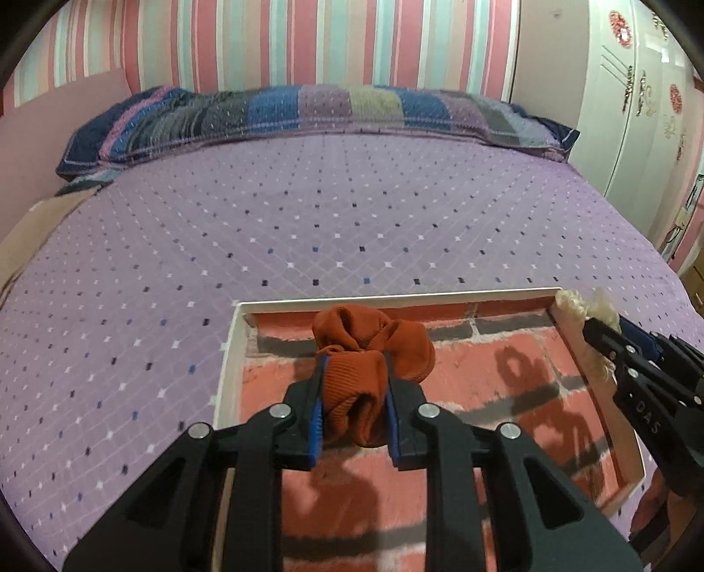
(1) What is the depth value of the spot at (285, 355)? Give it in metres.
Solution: 0.209 m
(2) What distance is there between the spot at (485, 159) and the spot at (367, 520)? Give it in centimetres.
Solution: 81.7 cm
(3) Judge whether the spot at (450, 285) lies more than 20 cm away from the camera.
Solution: yes
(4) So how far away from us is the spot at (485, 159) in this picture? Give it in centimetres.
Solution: 64.1 cm
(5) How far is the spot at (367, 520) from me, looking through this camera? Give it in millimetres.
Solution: 123 mm
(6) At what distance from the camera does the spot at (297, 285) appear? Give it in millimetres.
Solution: 266 mm
